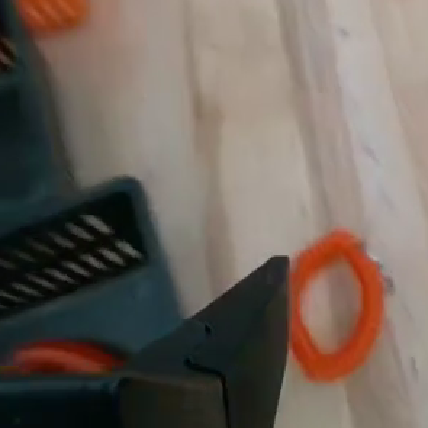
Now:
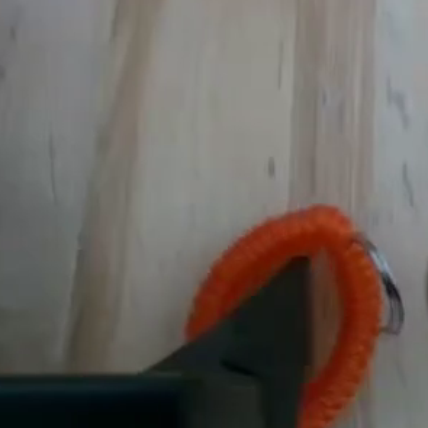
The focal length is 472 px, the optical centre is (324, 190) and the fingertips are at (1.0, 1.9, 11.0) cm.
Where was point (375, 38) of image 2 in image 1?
[346, 114]
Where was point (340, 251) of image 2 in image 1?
[348, 250]
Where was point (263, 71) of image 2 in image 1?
[285, 155]
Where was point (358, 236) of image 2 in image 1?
[361, 242]
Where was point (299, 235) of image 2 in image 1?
[327, 249]
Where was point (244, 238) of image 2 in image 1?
[297, 258]
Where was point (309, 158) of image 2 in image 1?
[323, 200]
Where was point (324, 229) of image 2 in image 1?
[340, 243]
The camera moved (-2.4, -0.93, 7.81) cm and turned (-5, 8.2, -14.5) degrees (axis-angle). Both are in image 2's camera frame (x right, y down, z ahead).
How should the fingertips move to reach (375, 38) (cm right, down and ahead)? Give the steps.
Match in image 1: (346, 114)
Lens distortion: small
Without the rotation = (346, 114) rotated by (5, -8.2, 14.5) degrees = (303, 71)
Shift in x = 303 − 375 = -72 px
Pixels from centre = 303 − 324 = -21 px
Depth = (focal length × move right − pixels from centre × move ahead) ÷ shift = (472 × (-2.4) − (-21) × 7.81) ÷ (-72) = (-1132.8 − (-164.01)) ÷ (-72) = -968.79 ÷ (-72) = 13.5 cm
Right of the camera = (x − centre x) × depth ÷ focal length = (375 − 324) × 13.5 ÷ 472 = 1.5 cm
Down from the camera = (y − centre y) × depth ÷ focal length = (38 − 190) × 13.5 ÷ 472 = -4.3 cm
Offset = (right, down, depth) − fingertips = (1.5, -4.3, 13.5) − (1.0, 1.9, 11.0) = (0.5, -6.2, 2.5) cm
Is that point where the fingertips would close? no
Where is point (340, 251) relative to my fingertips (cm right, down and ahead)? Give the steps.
Match in image 1: (348, 250)
Lens distortion: small
Without the rotation = (348, 250) rotated by (5, -8.2, 14.5) degrees = (270, 205)
Shift in x = 270 − 340 = -70 px
Pixels from centre = 270 − 324 = -54 px
Depth = (focal length × move right − pixels from centre × move ahead) ÷ shift = (472 × (-2.4) − (-54) × 7.81) ÷ (-70) = (-1132.8 − (-421.74)) ÷ (-70) = -711.06 ÷ (-70) = 10.2 cm
Right of the camera = (x − centre x) × depth ÷ focal length = (340 − 324) × 10.2 ÷ 472 = 0.3 cm
Down from the camera = (y − centre y) × depth ÷ focal length = (251 − 190) × 10.2 ÷ 472 = 1.3 cm
Offset = (right, down, depth) − fingertips = (0.3, 1.3, 10.2) − (1.0, 1.9, 11.0) = (-0.7, -0.6, -0.8) cm
Is that point where the fingertips would close? yes
